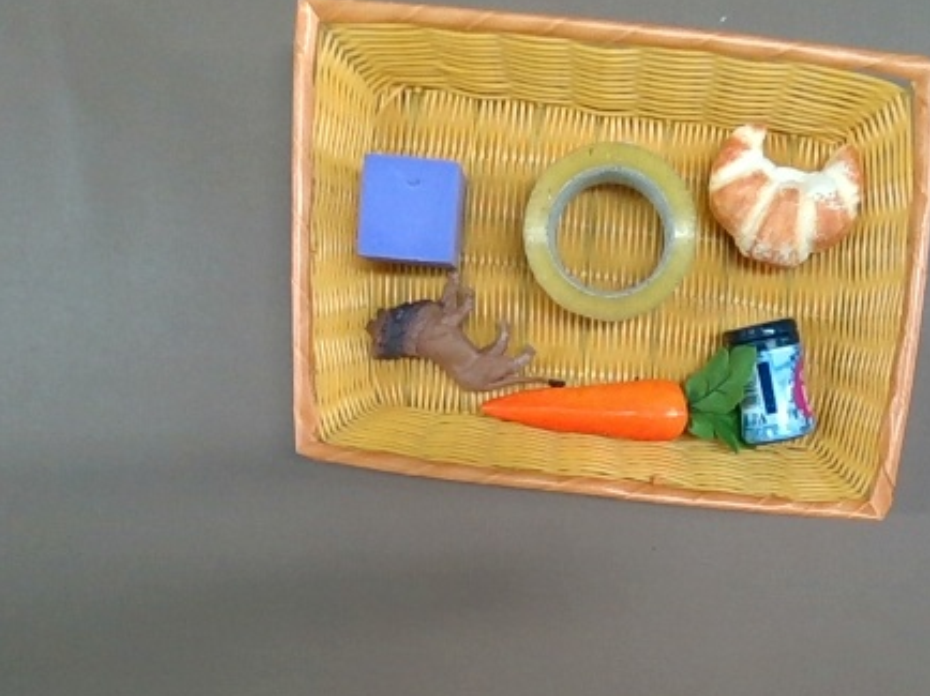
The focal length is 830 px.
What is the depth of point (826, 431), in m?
0.584
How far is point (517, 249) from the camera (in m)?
0.581
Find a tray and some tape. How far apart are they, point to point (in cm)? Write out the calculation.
Tray: pixel (603, 33), depth ≈ 49.5 cm
Tape: pixel (613, 294), depth ≈ 56.5 cm
Offset across the image ≈ 14.3 cm
Depth offset = 56.5 - 49.5 = 7.0 cm
Straight-line distance = √(offset across the image² + depth offset²) = √(14.3² + 7.0²) = 15.9 cm
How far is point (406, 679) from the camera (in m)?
0.628
